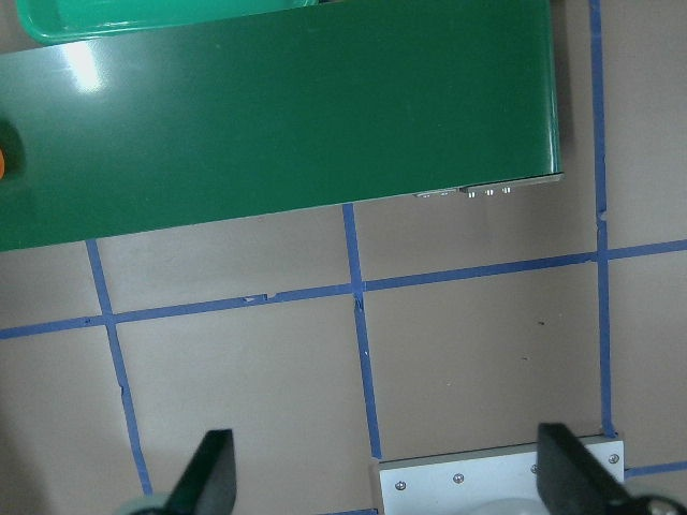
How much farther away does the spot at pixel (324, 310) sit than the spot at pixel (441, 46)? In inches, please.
4.4 inches
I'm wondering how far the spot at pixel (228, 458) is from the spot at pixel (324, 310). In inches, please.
13.7 inches
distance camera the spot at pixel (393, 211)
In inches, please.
18.5 inches
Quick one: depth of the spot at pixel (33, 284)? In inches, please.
19.0 inches
